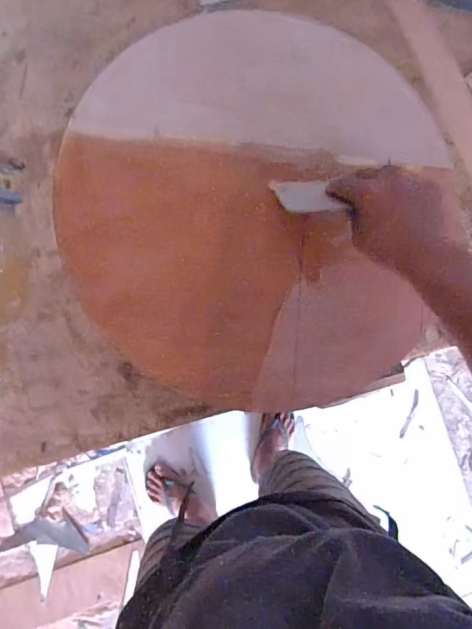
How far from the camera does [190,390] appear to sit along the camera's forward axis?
580 millimetres

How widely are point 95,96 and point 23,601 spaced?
4.184 feet

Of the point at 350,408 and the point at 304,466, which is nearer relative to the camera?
the point at 304,466

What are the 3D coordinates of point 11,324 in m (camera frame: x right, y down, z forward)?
(-0.274, 0.016, 0.579)

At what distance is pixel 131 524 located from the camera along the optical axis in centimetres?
127.5

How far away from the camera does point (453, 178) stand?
614mm

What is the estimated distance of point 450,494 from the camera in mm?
1305

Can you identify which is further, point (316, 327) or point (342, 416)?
point (342, 416)

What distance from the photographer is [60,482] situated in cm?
125.9

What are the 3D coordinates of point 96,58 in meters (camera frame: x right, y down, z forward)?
(-0.174, -0.320, 0.624)

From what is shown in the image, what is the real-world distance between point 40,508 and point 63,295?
3.008 ft

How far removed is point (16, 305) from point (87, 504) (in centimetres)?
89.0

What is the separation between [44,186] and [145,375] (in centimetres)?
26.4

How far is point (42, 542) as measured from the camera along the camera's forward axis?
1235 mm

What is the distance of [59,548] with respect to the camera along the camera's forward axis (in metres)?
1.243

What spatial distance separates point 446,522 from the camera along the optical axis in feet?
4.191

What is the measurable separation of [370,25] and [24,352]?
2.031 ft

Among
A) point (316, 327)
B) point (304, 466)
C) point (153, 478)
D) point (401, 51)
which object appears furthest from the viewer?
point (153, 478)

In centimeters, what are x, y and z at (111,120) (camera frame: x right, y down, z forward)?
(-14.3, -22.3, 56.7)

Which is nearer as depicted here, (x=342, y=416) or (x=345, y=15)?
(x=345, y=15)

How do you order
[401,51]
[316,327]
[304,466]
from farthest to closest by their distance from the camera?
[304,466], [401,51], [316,327]

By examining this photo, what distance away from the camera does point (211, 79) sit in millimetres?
590

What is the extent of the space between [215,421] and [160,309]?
0.813m
